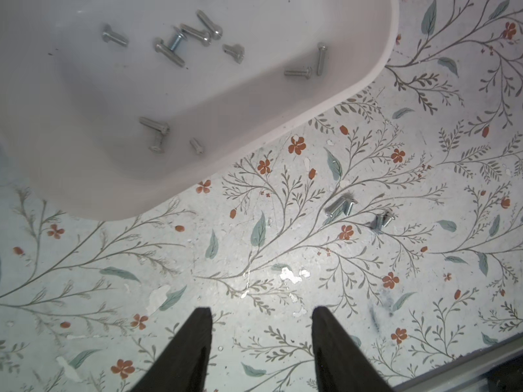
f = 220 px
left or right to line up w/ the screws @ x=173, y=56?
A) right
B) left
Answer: B)
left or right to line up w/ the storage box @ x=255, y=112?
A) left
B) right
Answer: A)
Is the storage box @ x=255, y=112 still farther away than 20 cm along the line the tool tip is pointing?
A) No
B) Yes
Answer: A)
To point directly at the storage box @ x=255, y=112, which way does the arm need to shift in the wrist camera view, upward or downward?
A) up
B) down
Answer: A)
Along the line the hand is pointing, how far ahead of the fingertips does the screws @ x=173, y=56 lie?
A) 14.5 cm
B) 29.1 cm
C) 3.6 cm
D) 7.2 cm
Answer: A)
